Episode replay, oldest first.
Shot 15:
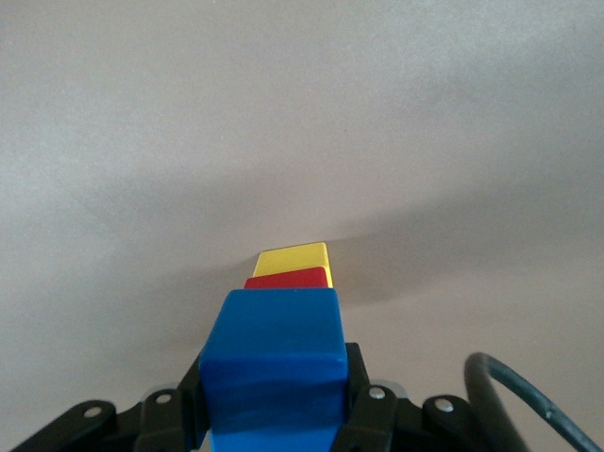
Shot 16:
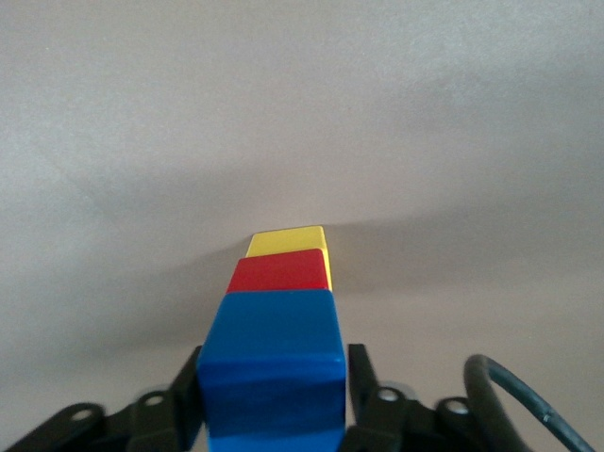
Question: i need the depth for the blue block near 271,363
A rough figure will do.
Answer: Roughly 0.12 m from the viewpoint.

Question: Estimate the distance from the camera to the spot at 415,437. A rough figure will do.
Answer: It's 0.10 m away.

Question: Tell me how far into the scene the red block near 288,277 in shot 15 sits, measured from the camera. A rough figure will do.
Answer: Its depth is about 0.22 m.

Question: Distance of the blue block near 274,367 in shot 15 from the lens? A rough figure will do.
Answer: Depth: 0.12 m.

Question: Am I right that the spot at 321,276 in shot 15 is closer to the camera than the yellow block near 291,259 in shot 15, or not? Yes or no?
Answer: yes

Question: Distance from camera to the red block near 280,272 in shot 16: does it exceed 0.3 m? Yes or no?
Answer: no

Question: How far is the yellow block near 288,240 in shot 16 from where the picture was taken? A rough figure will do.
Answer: Its depth is about 0.24 m.

